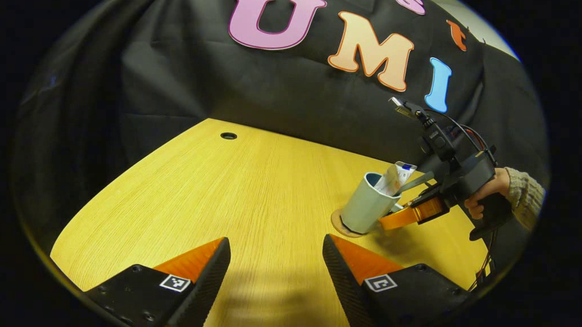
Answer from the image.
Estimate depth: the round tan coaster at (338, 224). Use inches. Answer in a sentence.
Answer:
The camera is separated from the round tan coaster at (338, 224) by 12.3in.
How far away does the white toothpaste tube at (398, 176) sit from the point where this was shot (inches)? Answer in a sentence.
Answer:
Seen from the camera, the white toothpaste tube at (398, 176) lies at a depth of 8.7in.
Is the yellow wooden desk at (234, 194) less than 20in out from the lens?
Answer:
Yes
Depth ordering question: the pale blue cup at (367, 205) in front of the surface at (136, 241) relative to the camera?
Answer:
No
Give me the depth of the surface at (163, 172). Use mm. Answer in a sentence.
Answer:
Seen from the camera, the surface at (163, 172) lies at a depth of 301mm.
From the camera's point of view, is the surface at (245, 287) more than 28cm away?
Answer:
No
